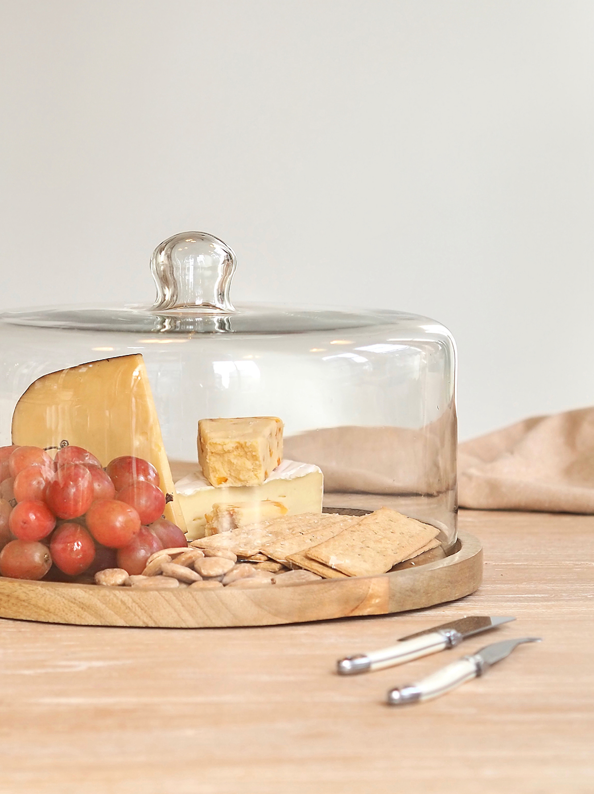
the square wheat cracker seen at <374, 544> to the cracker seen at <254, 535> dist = 62 mm.
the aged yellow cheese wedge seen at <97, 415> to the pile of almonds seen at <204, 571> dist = 97 mm.
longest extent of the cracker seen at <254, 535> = 64 mm.
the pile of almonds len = 108 mm.
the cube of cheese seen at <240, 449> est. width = 43 mm.
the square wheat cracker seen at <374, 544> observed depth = 745 mm.
